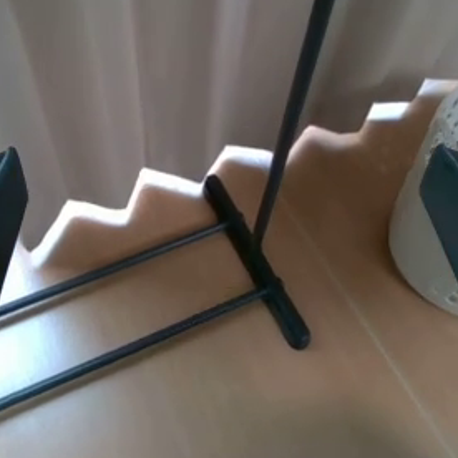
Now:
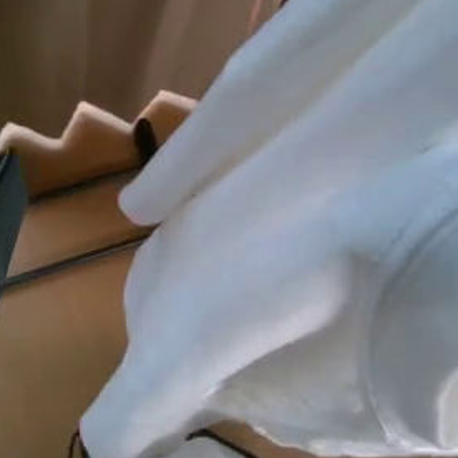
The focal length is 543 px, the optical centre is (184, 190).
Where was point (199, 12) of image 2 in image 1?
[251, 32]
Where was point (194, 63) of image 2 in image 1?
[258, 105]
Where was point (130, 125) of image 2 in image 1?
[199, 185]
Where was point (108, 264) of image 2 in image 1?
[192, 343]
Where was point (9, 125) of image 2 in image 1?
[68, 202]
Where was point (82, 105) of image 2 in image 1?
[144, 171]
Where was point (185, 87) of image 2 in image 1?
[252, 137]
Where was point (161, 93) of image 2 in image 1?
[228, 149]
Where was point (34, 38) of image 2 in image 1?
[73, 57]
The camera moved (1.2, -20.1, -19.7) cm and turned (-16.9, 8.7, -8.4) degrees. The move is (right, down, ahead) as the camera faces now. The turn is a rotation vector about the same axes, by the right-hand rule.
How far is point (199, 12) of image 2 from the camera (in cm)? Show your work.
Match in image 1: (251, 32)
Lens distortion: small
Corrected for the turn = (251, 32) rotated by (16.9, -8.7, 8.4) degrees = (210, -153)
Parallax in y = -153 - 12 = -165 px
Pixels from centre = -153 - 190 = -343 px
Depth = (focal length · move down - pixels from centre · move ahead) / parallax = (543 · (-20.1) - (-343) · (-19.7)) / (-165) = (-10914.3 - 6757.1) / (-165) = -17671.4 / (-165) = 107.1 cm
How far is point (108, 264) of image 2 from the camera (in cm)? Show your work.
Match in image 1: (192, 343)
Lens distortion: small
Corrected for the turn = (192, 343) rotated by (16.9, -8.7, 8.4) degrees = (100, 174)
Parallax in y = 174 - 264 = -90 px
Pixels from centre = 174 - 190 = -16 px
Depth = (focal length · move down - pixels from centre · move ahead) / parallax = (543 · (-20.1) - (-16) · (-19.7)) / (-90) = (-10914.3 - 315.2) / (-90) = -11229.5 / (-90) = 124.8 cm
